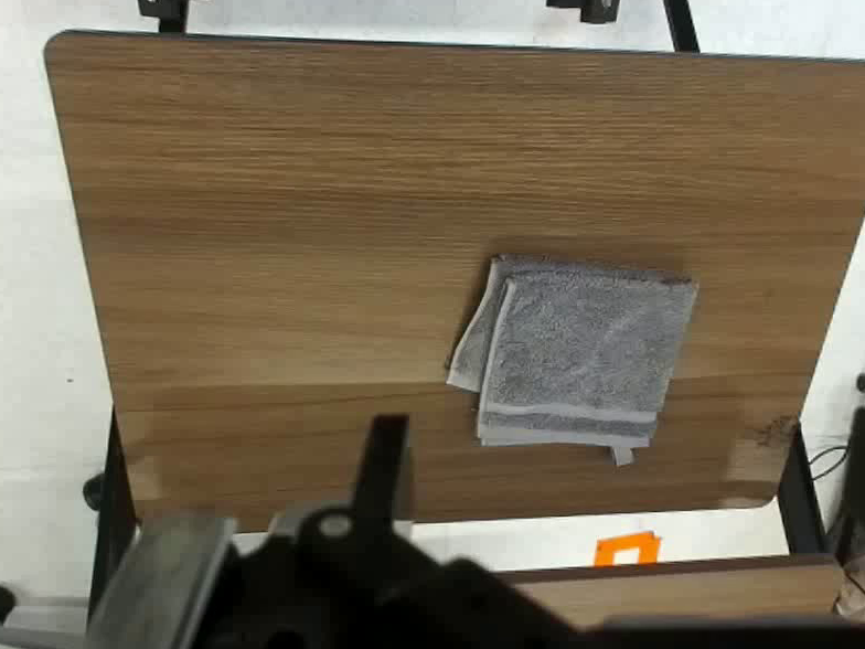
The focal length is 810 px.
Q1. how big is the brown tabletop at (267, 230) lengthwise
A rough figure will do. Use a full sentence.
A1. Tip to tip, the brown tabletop at (267, 230) measures about 25 inches.

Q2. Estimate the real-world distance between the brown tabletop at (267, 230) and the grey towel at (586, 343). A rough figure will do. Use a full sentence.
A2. Taking depth into account, the brown tabletop at (267, 230) and the grey towel at (586, 343) are 11 inches apart.

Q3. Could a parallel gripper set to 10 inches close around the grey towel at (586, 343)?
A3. Yes

